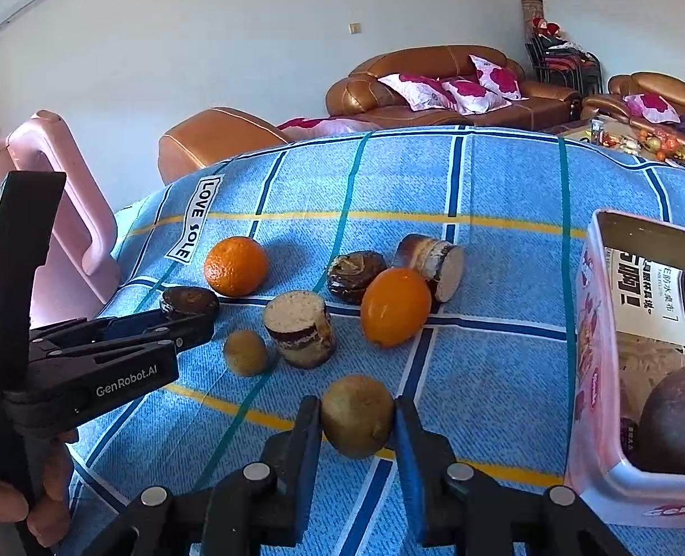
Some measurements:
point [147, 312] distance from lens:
21.7 centimetres
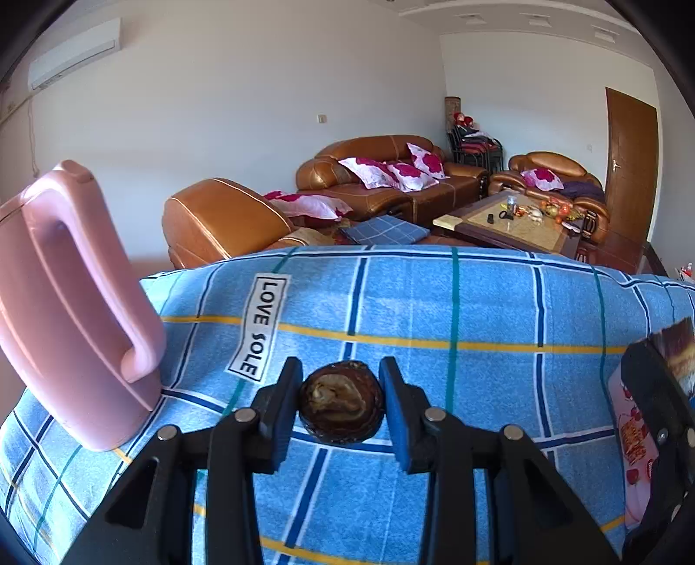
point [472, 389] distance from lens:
16.7 centimetres
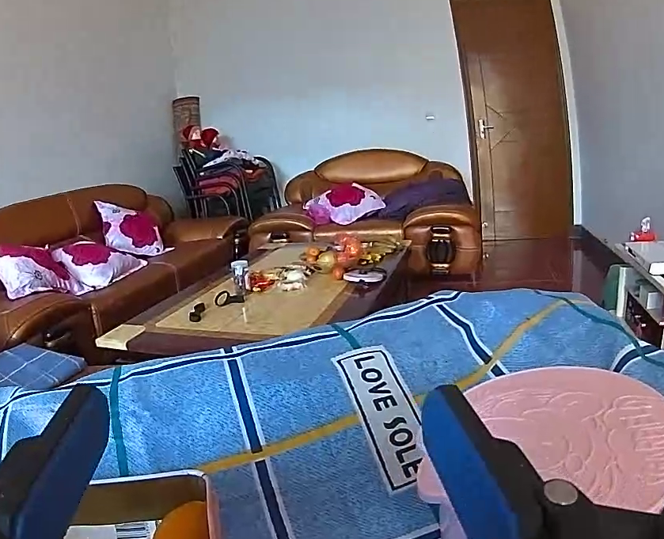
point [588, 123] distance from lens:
340.7 centimetres
